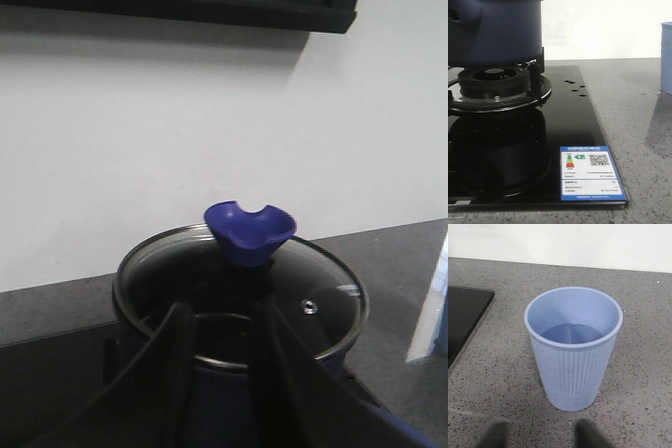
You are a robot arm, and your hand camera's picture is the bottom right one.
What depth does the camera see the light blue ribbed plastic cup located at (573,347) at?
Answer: About 21.9 centimetres.
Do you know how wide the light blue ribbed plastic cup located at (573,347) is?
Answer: It's about 7.4 centimetres across.
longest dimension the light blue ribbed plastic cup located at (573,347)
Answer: around 11.4 centimetres
